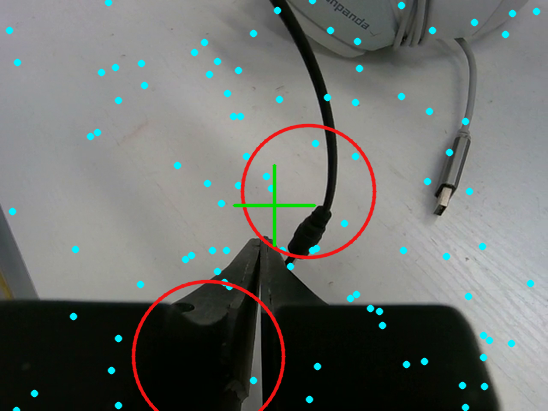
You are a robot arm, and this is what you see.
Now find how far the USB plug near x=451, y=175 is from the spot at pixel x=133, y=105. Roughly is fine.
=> around 9 in
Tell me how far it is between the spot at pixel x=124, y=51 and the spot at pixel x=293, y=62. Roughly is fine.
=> around 6 in
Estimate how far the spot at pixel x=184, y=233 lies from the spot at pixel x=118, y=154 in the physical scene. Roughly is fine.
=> around 3 in
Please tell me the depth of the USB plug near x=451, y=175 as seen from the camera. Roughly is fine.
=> around 7 in
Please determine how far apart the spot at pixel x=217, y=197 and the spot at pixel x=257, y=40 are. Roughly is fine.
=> around 6 in
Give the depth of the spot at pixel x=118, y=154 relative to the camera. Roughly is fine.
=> around 9 in
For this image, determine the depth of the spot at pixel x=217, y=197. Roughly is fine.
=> around 8 in
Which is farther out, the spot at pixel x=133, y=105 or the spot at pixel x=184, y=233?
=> the spot at pixel x=133, y=105
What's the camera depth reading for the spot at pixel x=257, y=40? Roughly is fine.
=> around 11 in
